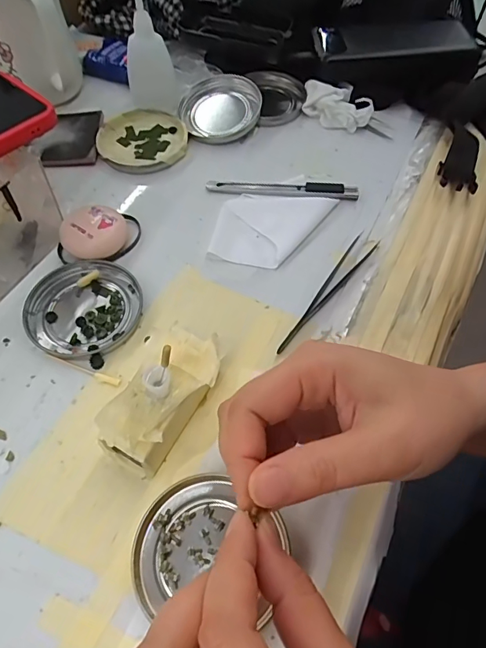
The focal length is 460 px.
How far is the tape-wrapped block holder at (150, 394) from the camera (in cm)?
26.6
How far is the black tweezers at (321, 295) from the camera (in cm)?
33.0
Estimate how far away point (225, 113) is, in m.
0.421
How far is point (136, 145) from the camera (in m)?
0.412
